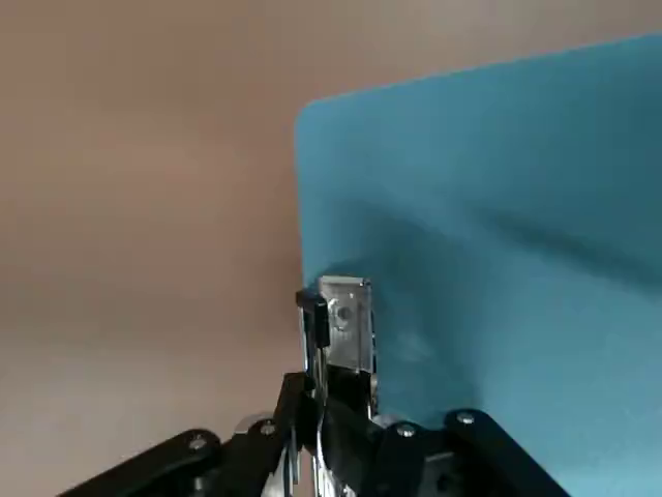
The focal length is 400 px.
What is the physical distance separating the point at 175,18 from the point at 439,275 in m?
0.227

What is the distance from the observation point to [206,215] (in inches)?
10.28

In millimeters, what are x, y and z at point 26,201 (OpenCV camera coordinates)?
(-209, -33, 271)

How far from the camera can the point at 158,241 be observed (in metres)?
0.267

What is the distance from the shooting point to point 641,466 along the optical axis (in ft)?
0.406

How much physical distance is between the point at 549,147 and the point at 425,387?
0.300ft

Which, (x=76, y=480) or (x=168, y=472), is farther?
(x=76, y=480)

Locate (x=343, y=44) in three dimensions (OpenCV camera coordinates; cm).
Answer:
(0.7, -12.4, 24.0)

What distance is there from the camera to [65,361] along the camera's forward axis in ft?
0.942

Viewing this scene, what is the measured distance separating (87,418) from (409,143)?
0.993 ft

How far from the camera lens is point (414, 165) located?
0.143m

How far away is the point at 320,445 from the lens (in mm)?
125

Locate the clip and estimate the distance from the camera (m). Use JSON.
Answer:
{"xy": [347, 322], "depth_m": 0.144}

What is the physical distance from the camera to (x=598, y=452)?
128mm

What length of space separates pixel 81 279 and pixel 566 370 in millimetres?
291

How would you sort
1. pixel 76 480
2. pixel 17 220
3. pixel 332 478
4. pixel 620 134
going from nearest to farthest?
pixel 332 478
pixel 620 134
pixel 17 220
pixel 76 480

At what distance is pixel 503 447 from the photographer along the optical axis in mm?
98

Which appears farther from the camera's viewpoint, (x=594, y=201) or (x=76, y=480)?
(x=76, y=480)
